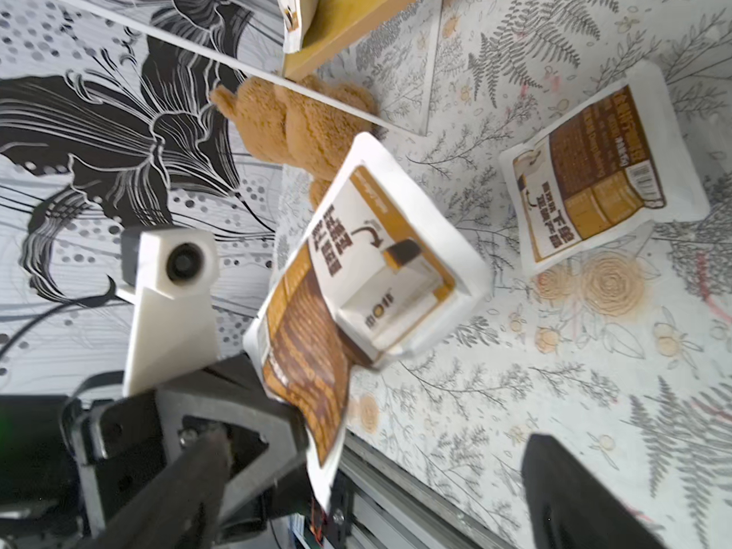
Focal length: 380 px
> In which lateral direction, left or right, does the brown teddy bear at pixel 297,132 sit relative to the gripper?
left
> Distance the end effector must still advance to come level with the brown teddy bear at pixel 297,132?
39.6cm
